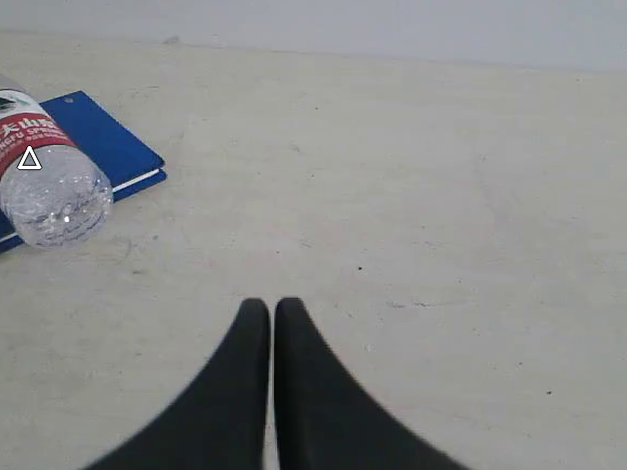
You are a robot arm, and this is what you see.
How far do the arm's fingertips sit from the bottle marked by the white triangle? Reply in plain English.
Distance from the fingertips to the bottle marked by the white triangle: 10.1 inches.
